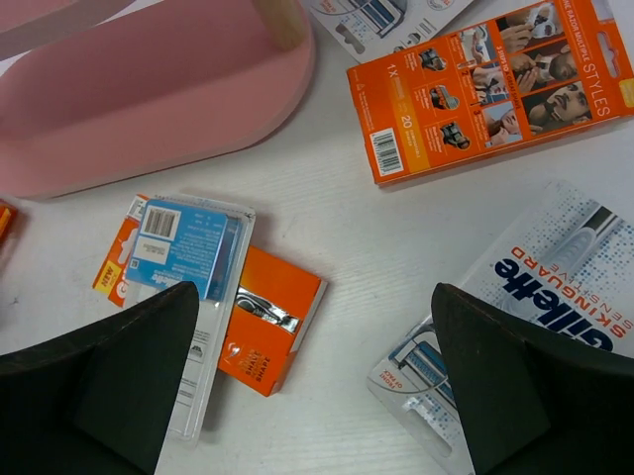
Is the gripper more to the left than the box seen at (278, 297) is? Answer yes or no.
no
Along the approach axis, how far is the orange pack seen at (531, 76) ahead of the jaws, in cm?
18.3 cm ahead.
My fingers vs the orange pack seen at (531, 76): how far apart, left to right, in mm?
From here, 157 mm right.
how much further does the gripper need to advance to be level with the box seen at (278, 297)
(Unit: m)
0.077 m.
